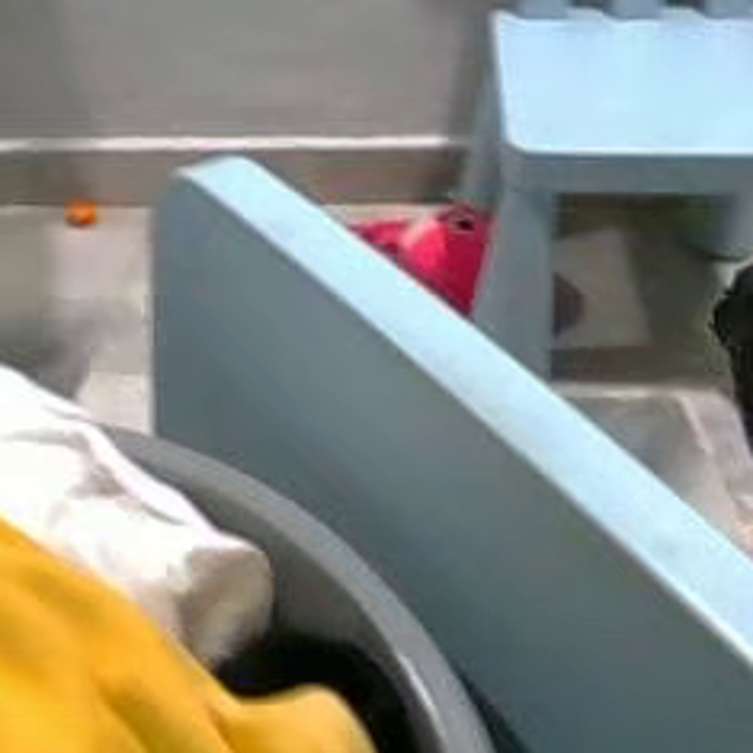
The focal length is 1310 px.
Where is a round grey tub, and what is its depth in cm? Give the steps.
Location: (331, 594)
Endpoints: (296, 630), (366, 564)
Apparent size = sqrt((366 - 296)^2 + (630 - 564)^2) = 96 px
Real size: about 3.1 cm
Depth = focal length * real size / apparent size = 1310 * 3.1 / 96 = 42.3 cm
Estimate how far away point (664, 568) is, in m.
0.34
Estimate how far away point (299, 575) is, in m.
0.42
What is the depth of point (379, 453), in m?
0.43
